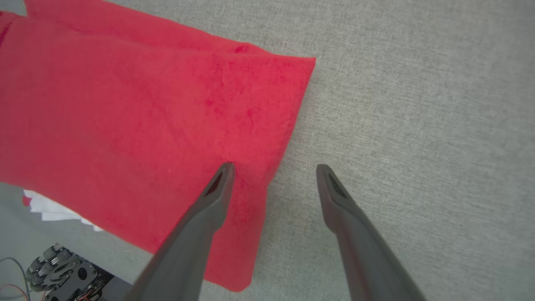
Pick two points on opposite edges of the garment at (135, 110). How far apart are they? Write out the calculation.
Actual span ≈ 15.8 cm
Edge pixels: (101, 228), (163, 18)
Apparent span = √((163 - 101)² + (228 - 18)²) = 219 px
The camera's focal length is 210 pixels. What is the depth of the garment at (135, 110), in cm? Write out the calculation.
Distance from the camera = focal length · actual span / apparent span = 210 · 15.8 / 219 = 15.2 cm
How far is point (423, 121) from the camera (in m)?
0.128
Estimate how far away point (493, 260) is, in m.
0.120
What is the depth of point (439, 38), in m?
0.129
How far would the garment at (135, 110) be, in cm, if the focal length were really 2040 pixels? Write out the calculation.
Distance from the camera = focal length · actual span / apparent span = 2040 · 15.8 / 219 = 147.2 cm
